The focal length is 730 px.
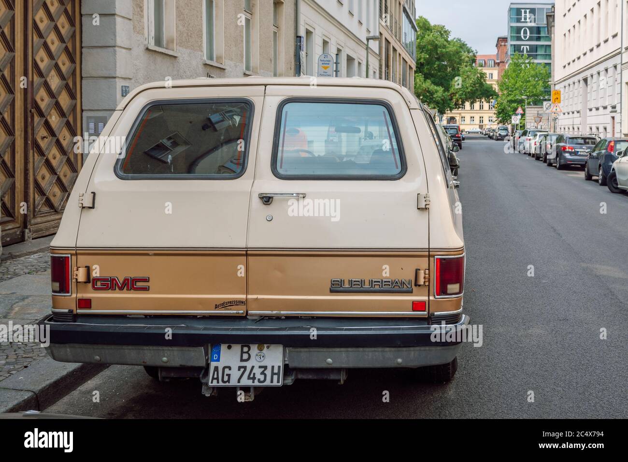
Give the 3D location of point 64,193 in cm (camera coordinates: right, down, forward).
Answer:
(-389, -59, 1134)

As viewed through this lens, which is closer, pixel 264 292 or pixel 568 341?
pixel 264 292

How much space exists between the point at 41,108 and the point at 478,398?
26.9 ft

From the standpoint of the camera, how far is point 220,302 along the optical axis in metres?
3.92

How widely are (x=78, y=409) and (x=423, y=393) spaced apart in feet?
7.29

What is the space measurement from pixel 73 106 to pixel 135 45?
5.31ft

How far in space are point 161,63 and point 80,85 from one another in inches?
76.1

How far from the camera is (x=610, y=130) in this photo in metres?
44.7

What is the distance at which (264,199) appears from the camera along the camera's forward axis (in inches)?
154

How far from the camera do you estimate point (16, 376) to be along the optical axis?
4.84 meters

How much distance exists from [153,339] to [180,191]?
82 centimetres

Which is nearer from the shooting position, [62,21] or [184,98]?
[184,98]

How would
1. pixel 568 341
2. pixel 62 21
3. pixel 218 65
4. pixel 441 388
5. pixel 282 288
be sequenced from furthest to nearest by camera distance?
pixel 218 65, pixel 62 21, pixel 568 341, pixel 441 388, pixel 282 288

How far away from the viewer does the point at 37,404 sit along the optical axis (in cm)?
459

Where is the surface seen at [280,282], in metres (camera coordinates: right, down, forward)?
(-0.18, 0.27, 3.88)

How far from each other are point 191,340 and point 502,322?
12.3ft

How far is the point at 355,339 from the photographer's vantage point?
148 inches

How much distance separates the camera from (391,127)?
4102mm

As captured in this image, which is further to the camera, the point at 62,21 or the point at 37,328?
the point at 62,21

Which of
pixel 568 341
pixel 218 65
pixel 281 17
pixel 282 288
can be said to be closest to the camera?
pixel 282 288

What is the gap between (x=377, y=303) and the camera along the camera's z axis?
12.7ft

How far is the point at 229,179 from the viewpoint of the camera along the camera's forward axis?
4023mm

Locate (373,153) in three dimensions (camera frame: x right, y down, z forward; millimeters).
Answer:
(330, -433, 4066)
